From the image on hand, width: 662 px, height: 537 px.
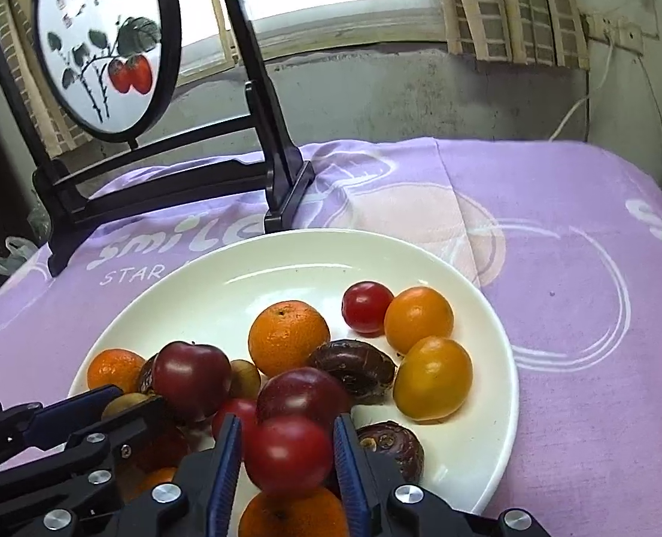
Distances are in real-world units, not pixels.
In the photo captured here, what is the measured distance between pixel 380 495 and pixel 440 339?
0.333ft

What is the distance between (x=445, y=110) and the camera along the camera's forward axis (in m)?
0.885

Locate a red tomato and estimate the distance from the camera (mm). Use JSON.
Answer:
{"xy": [288, 454], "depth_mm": 107}

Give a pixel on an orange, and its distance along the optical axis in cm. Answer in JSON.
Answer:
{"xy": [295, 534], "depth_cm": 10.3}

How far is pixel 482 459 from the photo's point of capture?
0.419ft

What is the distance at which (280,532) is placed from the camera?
0.341 ft

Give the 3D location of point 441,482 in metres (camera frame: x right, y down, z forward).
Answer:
(0.051, 0.090, 0.136)

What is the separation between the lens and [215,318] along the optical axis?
25.7cm

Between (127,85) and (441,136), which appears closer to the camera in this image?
(127,85)

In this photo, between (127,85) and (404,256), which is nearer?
(404,256)

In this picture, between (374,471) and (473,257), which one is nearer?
(374,471)

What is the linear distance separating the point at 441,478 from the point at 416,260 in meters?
0.138

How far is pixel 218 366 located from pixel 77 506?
0.340ft

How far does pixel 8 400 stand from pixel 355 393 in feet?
1.040

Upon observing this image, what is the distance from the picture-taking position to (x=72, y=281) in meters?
0.361

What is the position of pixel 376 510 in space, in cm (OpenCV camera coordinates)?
(1.1, 5.2, 6.7)

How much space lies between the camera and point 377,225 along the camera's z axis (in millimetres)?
316

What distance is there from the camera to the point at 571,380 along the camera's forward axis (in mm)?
168

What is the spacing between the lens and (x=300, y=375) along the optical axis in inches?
5.71
